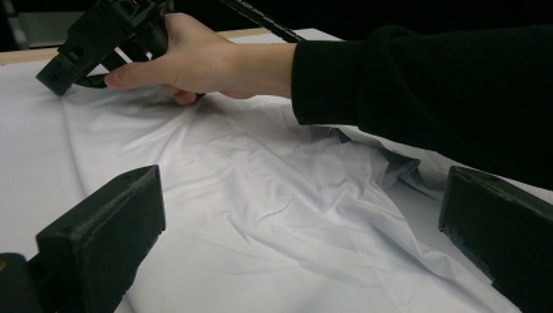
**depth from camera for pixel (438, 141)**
~0.208 m

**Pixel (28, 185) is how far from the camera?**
~0.192 m

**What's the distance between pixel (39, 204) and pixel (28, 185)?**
~0.022 m

